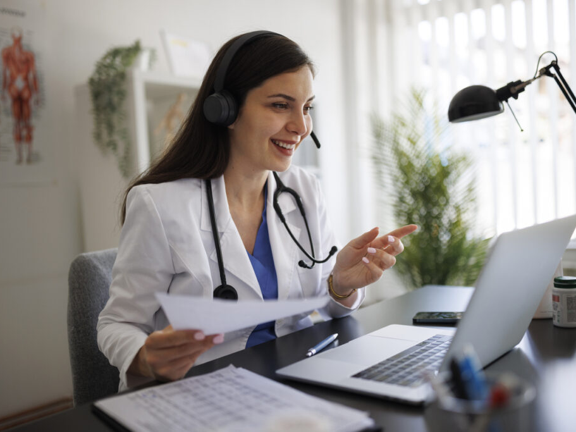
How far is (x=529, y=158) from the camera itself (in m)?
3.60

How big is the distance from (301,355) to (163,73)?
182cm

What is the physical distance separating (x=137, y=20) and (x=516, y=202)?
2.72 m

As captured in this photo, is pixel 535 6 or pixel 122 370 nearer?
pixel 122 370

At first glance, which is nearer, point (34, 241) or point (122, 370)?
point (122, 370)

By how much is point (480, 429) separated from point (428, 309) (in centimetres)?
95

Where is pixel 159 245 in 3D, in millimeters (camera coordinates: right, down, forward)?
(-302, 68, 1240)

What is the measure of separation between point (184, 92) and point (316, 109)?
123cm

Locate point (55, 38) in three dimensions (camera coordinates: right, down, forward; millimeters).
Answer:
(-1089, -831, 2488)

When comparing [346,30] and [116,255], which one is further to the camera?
[346,30]

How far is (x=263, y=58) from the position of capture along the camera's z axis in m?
1.41

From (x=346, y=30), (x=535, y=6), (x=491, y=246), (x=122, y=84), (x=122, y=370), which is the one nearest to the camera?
(x=491, y=246)

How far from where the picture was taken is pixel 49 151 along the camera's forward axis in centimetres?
246

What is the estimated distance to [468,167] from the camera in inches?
143

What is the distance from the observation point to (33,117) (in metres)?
2.39

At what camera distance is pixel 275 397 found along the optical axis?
29.6 inches

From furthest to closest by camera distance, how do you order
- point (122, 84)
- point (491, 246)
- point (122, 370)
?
1. point (122, 84)
2. point (122, 370)
3. point (491, 246)

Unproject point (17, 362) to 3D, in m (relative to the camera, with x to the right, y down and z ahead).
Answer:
(-1.21, 0.66, 2.37)

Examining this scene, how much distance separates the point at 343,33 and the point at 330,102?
0.60 meters

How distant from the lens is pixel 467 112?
4.41ft

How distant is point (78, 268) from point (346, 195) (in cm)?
327

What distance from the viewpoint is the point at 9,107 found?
230 centimetres

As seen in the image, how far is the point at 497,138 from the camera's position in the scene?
3.70 meters
